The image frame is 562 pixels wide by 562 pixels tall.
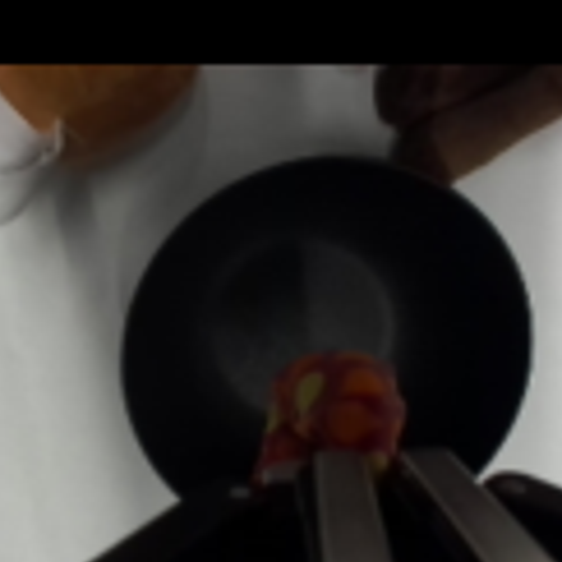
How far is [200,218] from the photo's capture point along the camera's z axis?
221 millimetres

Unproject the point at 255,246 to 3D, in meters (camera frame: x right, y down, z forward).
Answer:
(-0.013, -0.016, 0.277)

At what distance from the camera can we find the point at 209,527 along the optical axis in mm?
92

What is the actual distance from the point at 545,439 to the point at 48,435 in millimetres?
280

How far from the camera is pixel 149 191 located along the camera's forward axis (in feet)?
0.89

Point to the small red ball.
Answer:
[333, 407]

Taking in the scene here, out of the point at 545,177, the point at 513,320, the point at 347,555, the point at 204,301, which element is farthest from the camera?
the point at 545,177

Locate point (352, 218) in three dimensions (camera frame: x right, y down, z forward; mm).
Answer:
(33, -28, 272)

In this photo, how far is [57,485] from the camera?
0.29 metres

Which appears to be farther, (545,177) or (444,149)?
(545,177)

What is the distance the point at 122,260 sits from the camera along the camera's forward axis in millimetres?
274

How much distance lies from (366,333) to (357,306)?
16 mm

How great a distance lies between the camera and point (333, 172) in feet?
0.78

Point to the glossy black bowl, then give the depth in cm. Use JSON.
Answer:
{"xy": [204, 333], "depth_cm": 27.8}

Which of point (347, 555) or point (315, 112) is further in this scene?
point (315, 112)

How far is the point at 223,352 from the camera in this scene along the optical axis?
0.931 ft

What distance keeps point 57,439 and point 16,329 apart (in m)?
0.06

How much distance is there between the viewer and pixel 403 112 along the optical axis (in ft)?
0.90

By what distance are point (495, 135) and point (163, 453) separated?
0.652 ft
